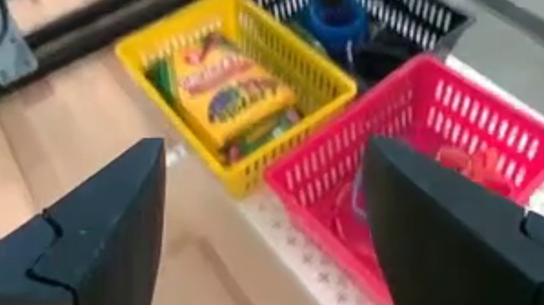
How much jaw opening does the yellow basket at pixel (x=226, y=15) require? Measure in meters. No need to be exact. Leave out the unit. 0.11
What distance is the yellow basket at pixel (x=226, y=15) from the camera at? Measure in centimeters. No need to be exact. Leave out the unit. 49
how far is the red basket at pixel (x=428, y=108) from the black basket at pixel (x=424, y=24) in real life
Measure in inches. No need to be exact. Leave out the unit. 3
